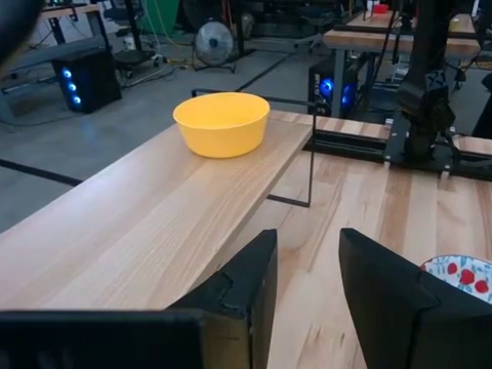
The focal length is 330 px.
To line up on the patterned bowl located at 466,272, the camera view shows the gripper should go down.
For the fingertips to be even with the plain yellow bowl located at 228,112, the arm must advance 349 mm.
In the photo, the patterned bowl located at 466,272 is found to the right of the gripper.
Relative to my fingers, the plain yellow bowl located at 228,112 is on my left.
